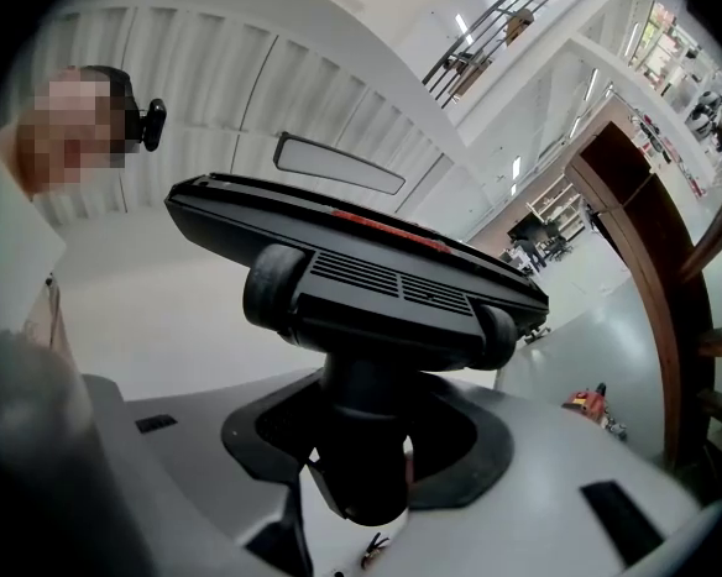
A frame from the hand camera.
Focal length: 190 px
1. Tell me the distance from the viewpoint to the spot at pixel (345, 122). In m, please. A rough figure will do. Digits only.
1.12
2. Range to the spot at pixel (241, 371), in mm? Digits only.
705
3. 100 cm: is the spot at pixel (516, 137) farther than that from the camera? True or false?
true
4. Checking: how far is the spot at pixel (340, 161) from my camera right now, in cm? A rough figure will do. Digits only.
104
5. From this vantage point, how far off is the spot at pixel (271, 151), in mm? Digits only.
1040
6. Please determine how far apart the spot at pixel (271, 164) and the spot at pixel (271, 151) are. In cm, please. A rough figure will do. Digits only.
11
